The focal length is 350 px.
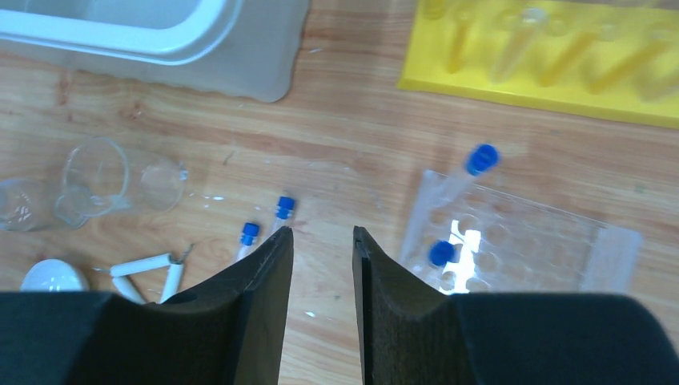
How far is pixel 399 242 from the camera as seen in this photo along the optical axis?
0.265m

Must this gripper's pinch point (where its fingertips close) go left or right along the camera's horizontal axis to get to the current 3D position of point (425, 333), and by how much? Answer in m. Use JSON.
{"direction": "right", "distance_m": 0.017}

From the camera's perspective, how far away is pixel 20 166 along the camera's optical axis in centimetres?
34.9

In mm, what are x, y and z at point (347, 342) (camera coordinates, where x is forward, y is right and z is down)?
(266, 8, 118)

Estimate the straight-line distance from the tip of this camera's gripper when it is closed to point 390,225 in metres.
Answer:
0.128

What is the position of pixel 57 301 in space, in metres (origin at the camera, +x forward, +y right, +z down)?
(0.033, -0.027, 0.011)

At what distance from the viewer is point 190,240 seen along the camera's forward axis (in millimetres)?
301

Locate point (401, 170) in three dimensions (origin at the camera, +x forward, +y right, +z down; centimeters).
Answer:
(26.9, 5.1, -1.6)

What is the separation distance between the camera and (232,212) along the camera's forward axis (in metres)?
0.296

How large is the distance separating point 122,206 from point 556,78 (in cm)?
36.4

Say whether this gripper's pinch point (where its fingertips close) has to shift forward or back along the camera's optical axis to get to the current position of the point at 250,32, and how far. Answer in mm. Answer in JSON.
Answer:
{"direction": "forward", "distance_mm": 46}

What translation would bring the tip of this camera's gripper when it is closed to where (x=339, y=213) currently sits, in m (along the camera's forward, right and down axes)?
(0.127, 0.009, -0.001)

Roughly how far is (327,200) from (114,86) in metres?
0.241

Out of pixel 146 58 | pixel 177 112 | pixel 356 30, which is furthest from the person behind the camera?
pixel 177 112

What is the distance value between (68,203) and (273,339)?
33.8 cm

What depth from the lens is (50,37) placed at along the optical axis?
16.8 centimetres

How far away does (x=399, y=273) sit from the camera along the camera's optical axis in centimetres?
9.3

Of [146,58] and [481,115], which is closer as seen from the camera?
[146,58]

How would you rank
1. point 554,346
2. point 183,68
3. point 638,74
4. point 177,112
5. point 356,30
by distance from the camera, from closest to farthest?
point 554,346, point 183,68, point 638,74, point 356,30, point 177,112

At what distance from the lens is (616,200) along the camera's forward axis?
0.777ft

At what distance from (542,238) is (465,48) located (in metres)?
0.149

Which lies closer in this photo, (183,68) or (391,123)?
(183,68)

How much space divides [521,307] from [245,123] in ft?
0.961

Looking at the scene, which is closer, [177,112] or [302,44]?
[302,44]

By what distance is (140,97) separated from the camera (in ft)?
1.068

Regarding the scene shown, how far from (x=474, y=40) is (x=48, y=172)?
410 millimetres

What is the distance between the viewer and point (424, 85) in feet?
0.860
